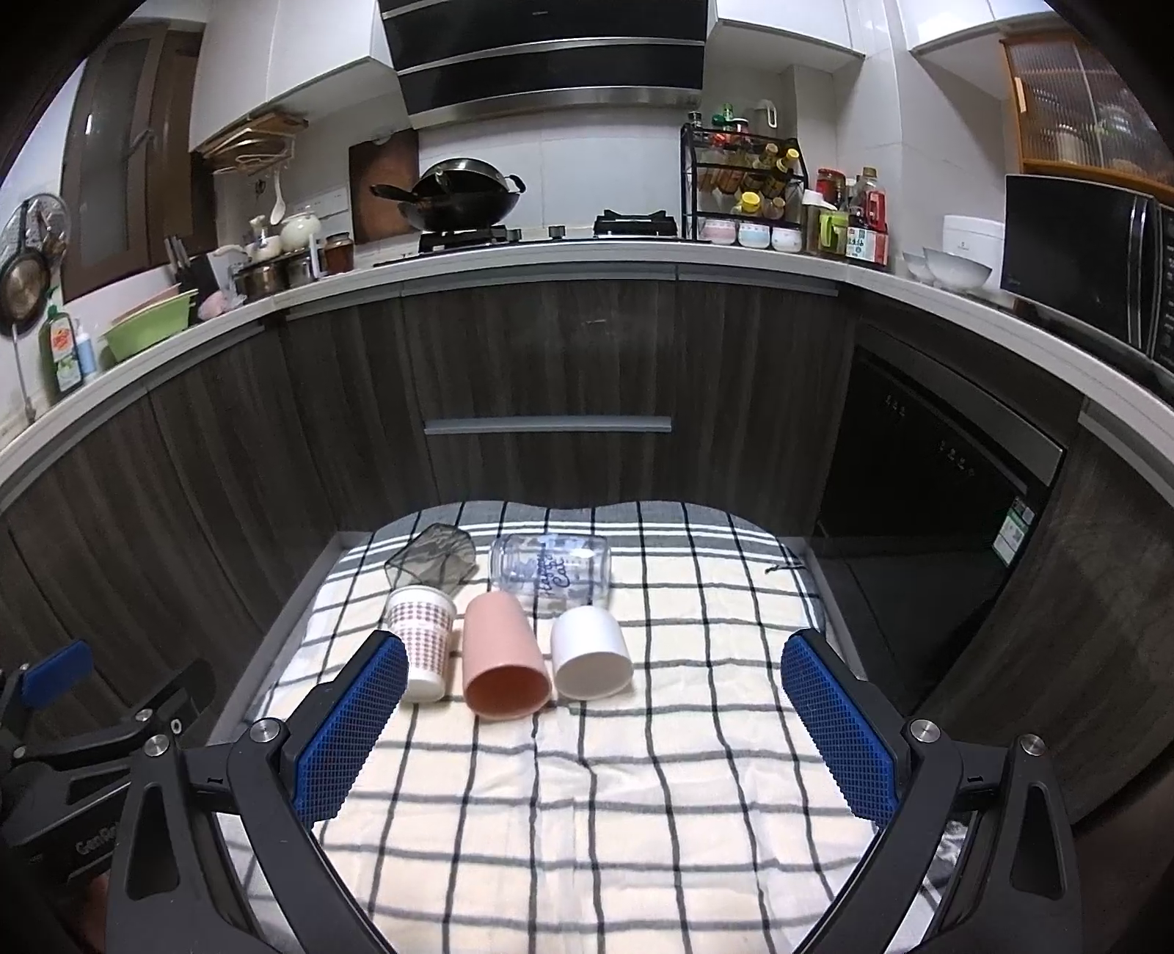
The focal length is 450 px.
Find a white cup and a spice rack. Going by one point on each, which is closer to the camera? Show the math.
White cup: pixel (591, 652), depth ~ 34.5 cm
Spice rack: pixel (742, 191), depth ~ 103.3 cm
Compare the depths: 34.5 < 103.3
Closer: white cup
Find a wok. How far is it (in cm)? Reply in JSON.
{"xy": [459, 195], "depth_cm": 86.0}
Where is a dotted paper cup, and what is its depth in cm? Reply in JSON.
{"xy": [422, 643], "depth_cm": 36.5}
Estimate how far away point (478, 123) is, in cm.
101.9
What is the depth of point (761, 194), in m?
0.990
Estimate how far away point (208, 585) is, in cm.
69.6
